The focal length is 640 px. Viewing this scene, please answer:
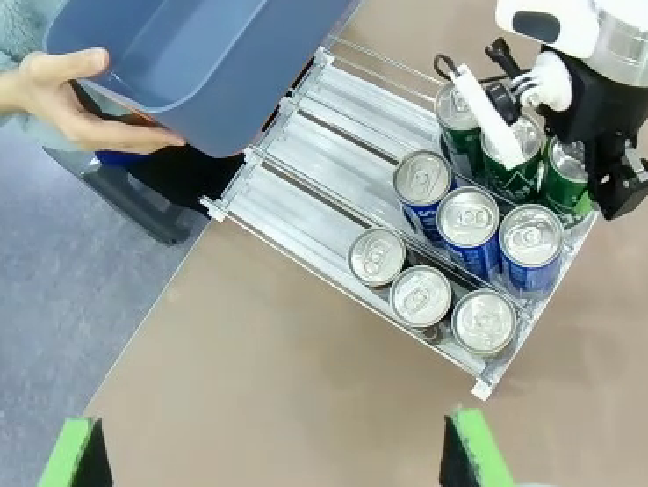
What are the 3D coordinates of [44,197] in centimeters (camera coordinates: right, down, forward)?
(-94.5, -15.4, 200.1)

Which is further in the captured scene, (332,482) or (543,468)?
(332,482)

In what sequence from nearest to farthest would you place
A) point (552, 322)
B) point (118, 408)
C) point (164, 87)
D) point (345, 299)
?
point (164, 87) < point (552, 322) < point (345, 299) < point (118, 408)

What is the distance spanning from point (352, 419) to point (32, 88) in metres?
0.435

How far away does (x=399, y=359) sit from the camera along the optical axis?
2.069ft

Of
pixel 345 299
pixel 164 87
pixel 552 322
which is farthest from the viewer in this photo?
pixel 345 299

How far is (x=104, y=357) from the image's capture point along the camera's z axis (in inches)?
69.17

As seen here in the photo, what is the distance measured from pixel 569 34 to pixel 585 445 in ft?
1.278

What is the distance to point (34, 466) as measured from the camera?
1715mm

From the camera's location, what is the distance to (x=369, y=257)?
542 millimetres

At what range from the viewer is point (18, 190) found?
2.054 metres

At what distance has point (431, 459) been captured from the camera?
0.592 meters

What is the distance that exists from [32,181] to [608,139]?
6.706 ft

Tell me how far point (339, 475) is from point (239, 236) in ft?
0.950

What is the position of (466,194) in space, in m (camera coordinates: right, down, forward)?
(0.117, -0.040, 0.510)

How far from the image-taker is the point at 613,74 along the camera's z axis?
0.355 meters

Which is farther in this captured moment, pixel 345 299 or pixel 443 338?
pixel 345 299

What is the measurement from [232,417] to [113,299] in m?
1.250

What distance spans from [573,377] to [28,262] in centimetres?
183.3

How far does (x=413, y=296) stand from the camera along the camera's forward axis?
51.8 centimetres

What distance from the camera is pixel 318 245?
68.8cm

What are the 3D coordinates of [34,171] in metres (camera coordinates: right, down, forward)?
(-1.016, -0.253, 2.057)

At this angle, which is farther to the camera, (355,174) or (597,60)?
(355,174)
